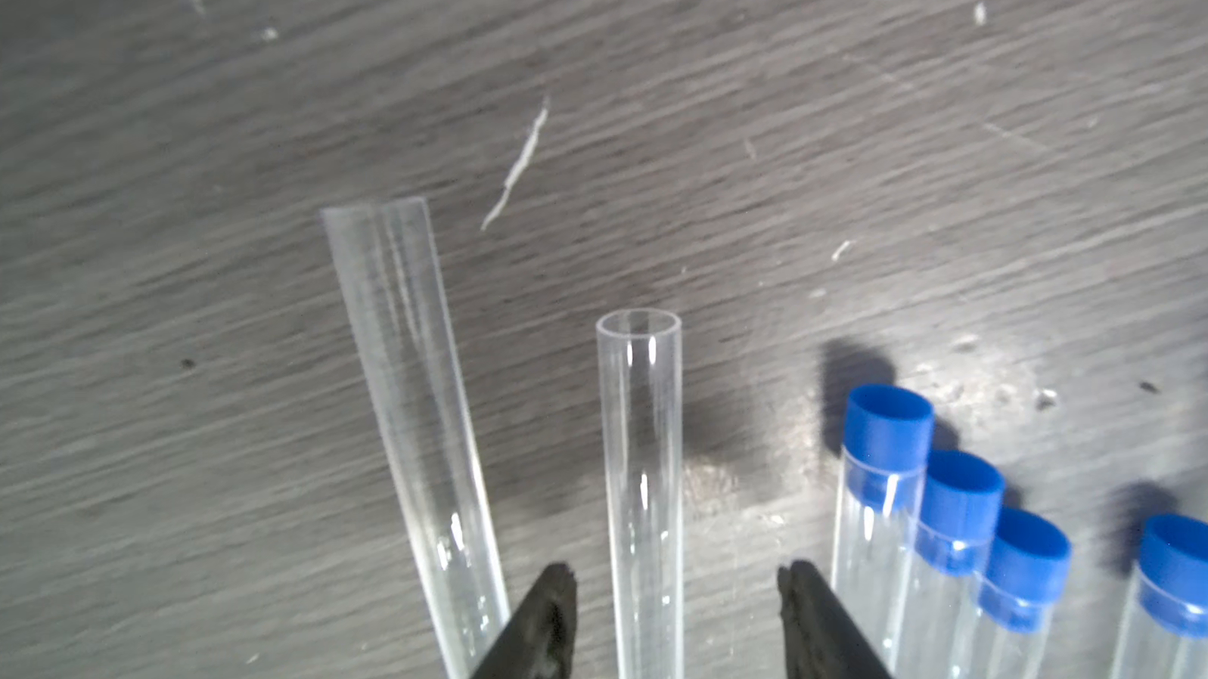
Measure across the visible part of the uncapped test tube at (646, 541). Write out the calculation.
Real size ~ 1.6 cm
Endpoints: (609, 543), (682, 541)
Apparent size = sqrt((682 - 609)**2 + (543 - 541)**2) = 73 px
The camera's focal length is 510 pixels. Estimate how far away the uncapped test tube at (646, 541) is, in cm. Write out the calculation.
Distance from the camera = focal length * real size / apparent size = 510 * 1.6 / 73 = 11.2 cm
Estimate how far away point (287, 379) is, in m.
0.100
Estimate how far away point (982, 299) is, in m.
0.098
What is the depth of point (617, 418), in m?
0.103
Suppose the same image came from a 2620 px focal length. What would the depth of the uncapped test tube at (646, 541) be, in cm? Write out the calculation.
Distance from the camera = focal length * real size / apparent size = 2620 * 1.6 / 73 = 57.4 cm
